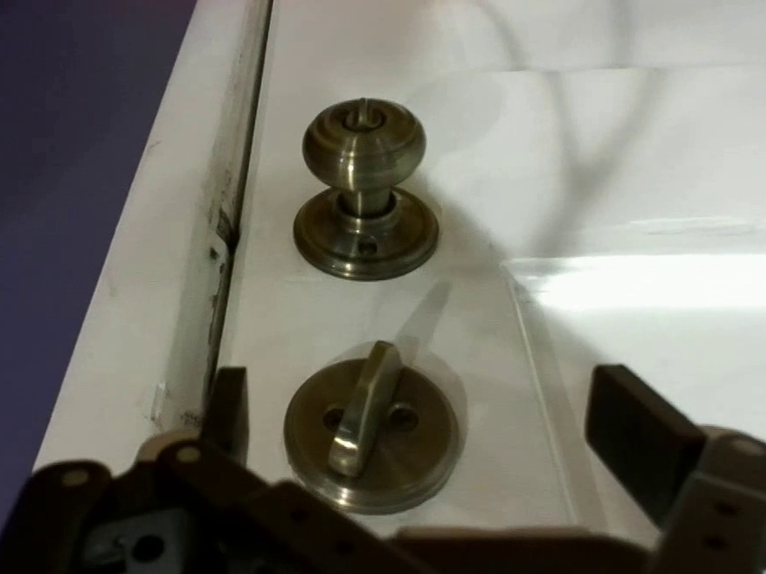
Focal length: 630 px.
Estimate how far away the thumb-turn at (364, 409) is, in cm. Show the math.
True size ≈ 4.9 cm
Opposite edges: (339, 475), (391, 343)
Size in the image = √((391 − 339)² + (475 − 343)²) = 142 px
Distance = focal length × true size / size in the image = 630 × 4.9 / 142 = 21.7 cm
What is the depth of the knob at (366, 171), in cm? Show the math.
True size ≈ 7.6 cm
Opposite edges: (366, 98), (366, 279)
Size in the image = 279 − 98 = 181 px
Distance = focal length × true size / size in the image = 630 × 7.6 / 181 = 26.5 cm
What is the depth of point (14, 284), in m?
0.290
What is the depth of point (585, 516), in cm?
22.0
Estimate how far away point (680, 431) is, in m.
0.126
